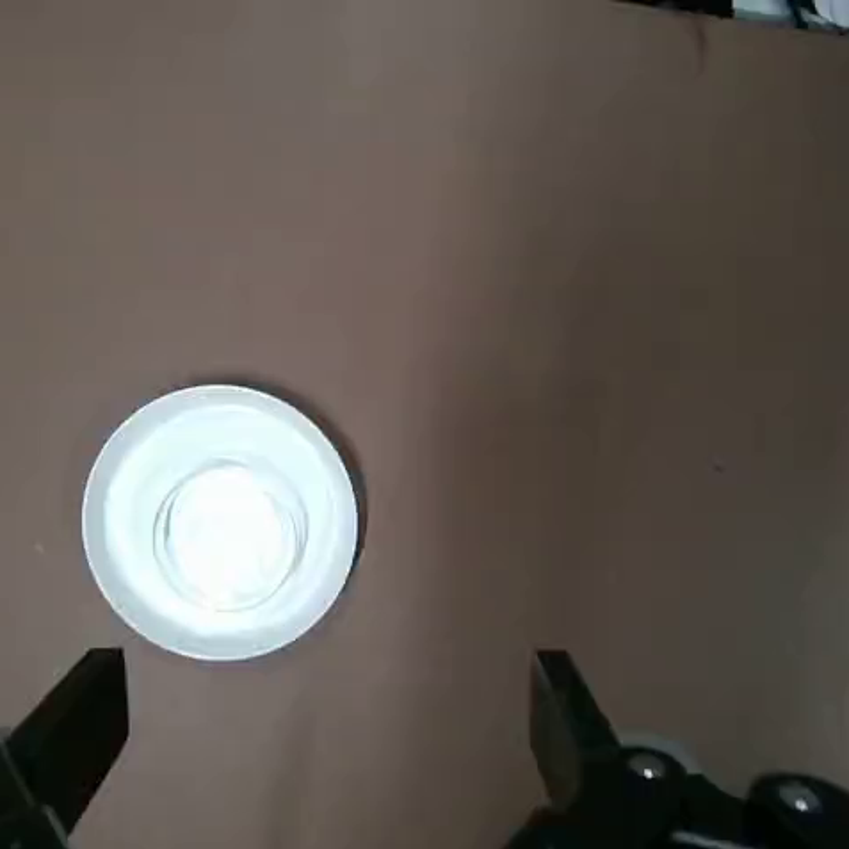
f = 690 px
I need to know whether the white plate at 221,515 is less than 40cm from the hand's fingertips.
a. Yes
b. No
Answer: a
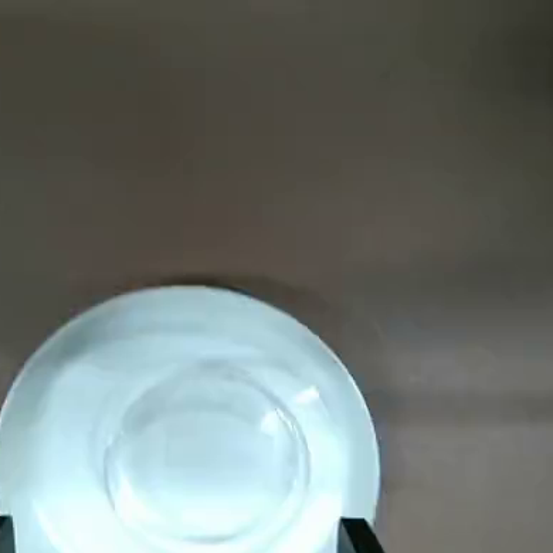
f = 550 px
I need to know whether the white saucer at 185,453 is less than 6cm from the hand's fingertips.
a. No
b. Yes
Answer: a
